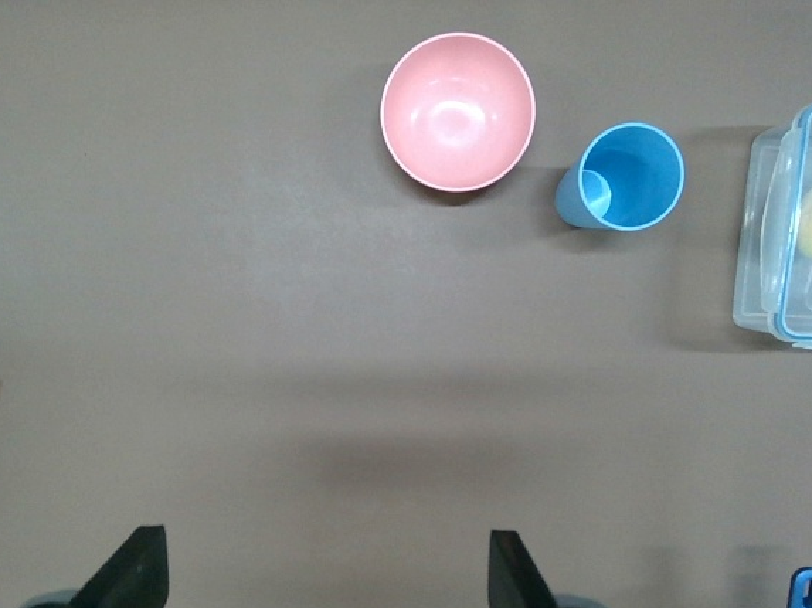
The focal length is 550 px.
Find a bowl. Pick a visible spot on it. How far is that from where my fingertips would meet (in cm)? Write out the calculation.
Where the fingertips would meet: at (333, 542), depth ≈ 16.4 cm
Bowl: at (458, 99), depth ≈ 51.8 cm
Forward = object depth - fingertip depth = 51.8 - 16.4 = 35.4 cm
Right of the fingertips ≈ 9.5 cm
Down from the fingertips ≈ -29.0 cm
Straight-line distance = √(forward² + right² + down²) = √(35.4² + 9.5² + (-29.0)²) = 46.7 cm
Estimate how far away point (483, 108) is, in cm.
51.6
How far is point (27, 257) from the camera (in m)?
0.554
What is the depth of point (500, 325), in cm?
55.1
